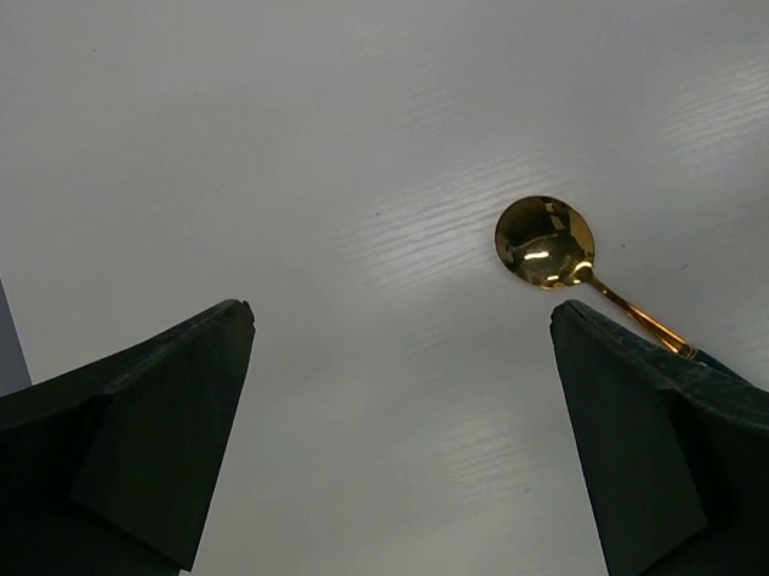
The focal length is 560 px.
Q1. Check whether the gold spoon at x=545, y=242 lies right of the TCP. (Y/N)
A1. Y.

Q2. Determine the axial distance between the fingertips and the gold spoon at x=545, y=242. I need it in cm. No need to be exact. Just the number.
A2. 7

